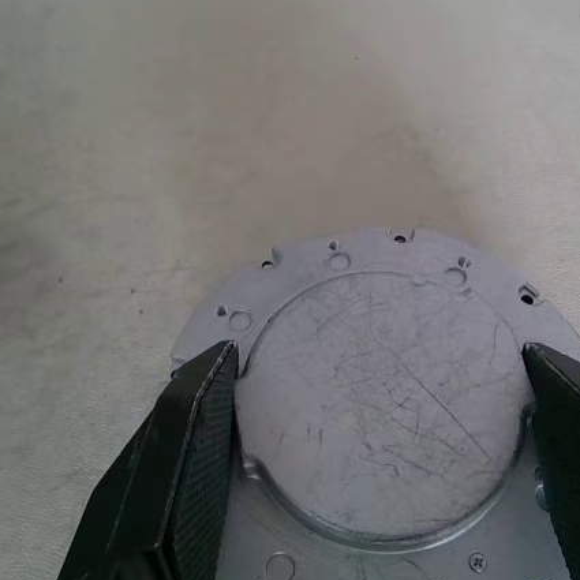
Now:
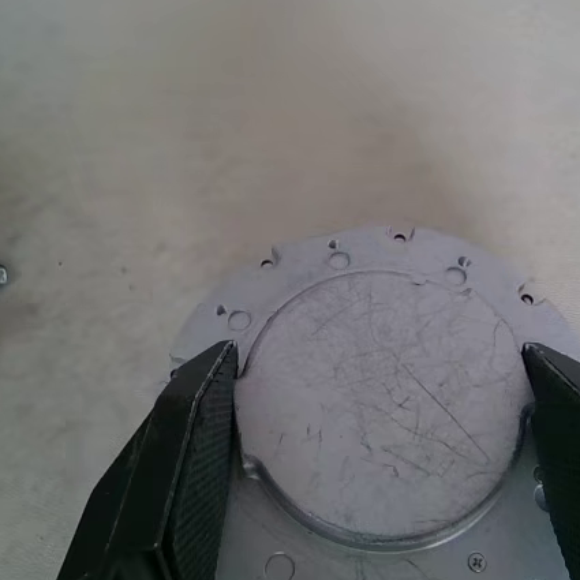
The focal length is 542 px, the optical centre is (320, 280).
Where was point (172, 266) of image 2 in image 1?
[186, 287]
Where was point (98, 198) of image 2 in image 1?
[100, 204]
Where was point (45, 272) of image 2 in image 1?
[41, 287]
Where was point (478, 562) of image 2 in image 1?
moved
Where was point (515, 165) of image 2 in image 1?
[558, 190]
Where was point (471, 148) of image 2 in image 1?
[511, 168]
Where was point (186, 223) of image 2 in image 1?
[200, 237]
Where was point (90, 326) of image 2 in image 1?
[94, 353]
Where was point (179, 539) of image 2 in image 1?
on the gripper
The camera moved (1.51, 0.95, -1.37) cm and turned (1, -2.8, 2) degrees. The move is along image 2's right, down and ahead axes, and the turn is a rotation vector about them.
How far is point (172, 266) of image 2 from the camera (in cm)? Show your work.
Same point in image 1: (186, 287)
Lens distortion: small
Corrected for the turn = (186, 287) rotated by (-1, 2.8, -2) degrees = (214, 301)
Disparity in x = 214 - 172 = 42 px
Pixels from centre = 214 - 320 = -106 px
Depth = (focal length · move right - pixels from centre · move ahead) / disparity = (542 · 1.51 - (-106) · (-1.37)) / 42 = (818.42 - 145.22) / 42 = 673.2 / 42 = 16.0 cm
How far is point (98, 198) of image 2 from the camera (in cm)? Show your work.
Same point in image 1: (100, 204)
Lens distortion: small
Corrected for the turn = (100, 204) rotated by (-1, 2.8, -2) degrees = (128, 222)
Disparity in x = 128 - 98 = 30 px
Pixels from centre = 128 - 320 = -192 px
Depth = (focal length · move right - pixels from centre · move ahead) / disparity = (542 · 1.51 - (-192) · (-1.37)) / 30 = (818.42 - 263.04) / 30 = 555.38 / 30 = 18.5 cm
